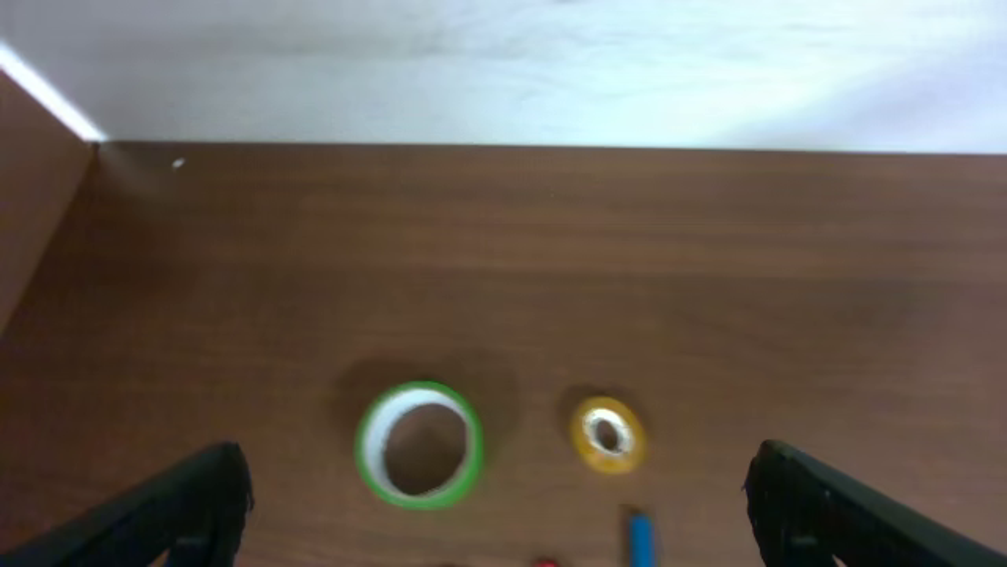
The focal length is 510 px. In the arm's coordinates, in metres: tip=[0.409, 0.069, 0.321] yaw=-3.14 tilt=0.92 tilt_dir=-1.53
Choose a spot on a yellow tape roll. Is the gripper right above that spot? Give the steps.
Yellow tape roll: at (614, 455)
Where the gripper would land: (522, 522)
Offset right in the picture ≈ 0.072 m
Offset up in the picture ≈ 0.047 m
Picture right, in the arm's axes = (cos(yaw), sin(yaw)) = (cos(-3.14), sin(-3.14)) = (-1.000, -0.002)
Picture up, in the arm's axes = (-sin(yaw), cos(yaw)) = (0.002, -1.000)
Move = offset right × picture right + offset up × picture up = 0.072 × (-1.000, -0.002) + 0.047 × (0.002, -1.000) = (-0.072, -0.047) m
New position = tip + move = (0.409, 0.069) + (-0.072, -0.047) = (0.337, 0.022) m
Distance to move = √((-0.072)² + (-0.047)²) = 0.086 m
Lined up (within 0.02 m)? 0.086 ≥ 0.02, so no
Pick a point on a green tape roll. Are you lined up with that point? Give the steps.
Green tape roll: at (417, 394)
Where the gripper would land: (522, 522)
Offset right in the picture ≈ -0.080 m
Offset up in the picture ≈ 0.089 m
Picture right, in the arm's axes = (cos(yaw), sin(yaw)) = (cos(-3.14), sin(-3.14)) = (-1.000, -0.002)
Picture up, in the arm's axes = (-sin(yaw), cos(yaw)) = (0.002, -1.000)
Move = offset right × picture right + offset up × picture up = -0.080 × (-1.000, -0.002) + 0.089 × (0.002, -1.000) = (0.080, -0.089) m
New position = tip + move = (0.409, 0.069) + (0.080, -0.089) = (0.489, -0.020) m
Distance to move = √(0.080² + (-0.089)²) = 0.120 m
Lined up (within 0.02 m)? 0.120 ≥ 0.02, so no
